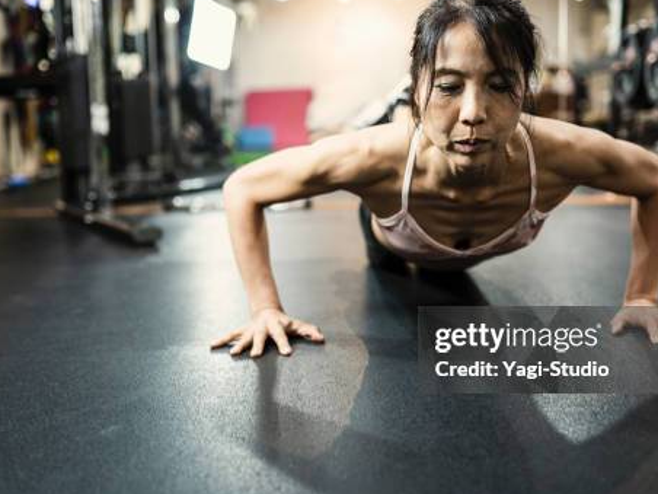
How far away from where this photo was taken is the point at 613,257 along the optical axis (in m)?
2.14

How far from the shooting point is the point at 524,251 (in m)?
2.25

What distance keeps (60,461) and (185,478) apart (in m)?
0.16

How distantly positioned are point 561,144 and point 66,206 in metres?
2.54

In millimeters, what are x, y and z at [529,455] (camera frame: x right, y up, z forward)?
(229, -238, 851)

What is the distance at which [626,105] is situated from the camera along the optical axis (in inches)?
168

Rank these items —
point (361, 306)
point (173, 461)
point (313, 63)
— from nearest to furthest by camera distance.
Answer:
point (173, 461) → point (361, 306) → point (313, 63)

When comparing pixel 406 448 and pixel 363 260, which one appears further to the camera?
pixel 363 260

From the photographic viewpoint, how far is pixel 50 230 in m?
2.96

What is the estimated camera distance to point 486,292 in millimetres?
1733

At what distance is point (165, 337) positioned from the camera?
142cm

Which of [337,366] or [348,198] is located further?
[348,198]

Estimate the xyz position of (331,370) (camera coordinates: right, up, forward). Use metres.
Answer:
(0.00, -0.20, 1.18)

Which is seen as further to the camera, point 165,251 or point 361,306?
point 165,251

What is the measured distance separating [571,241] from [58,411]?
1.85 metres

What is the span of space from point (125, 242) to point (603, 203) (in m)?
2.23

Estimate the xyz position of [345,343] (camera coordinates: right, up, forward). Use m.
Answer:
(0.03, -0.17, 1.33)

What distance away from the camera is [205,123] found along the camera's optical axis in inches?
289

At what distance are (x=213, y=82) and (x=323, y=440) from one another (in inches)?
338

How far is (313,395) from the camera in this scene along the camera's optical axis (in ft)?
3.50

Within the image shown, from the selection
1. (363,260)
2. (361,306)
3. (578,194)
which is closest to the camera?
(361,306)

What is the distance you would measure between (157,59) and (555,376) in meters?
4.36

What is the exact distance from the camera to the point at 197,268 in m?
2.11
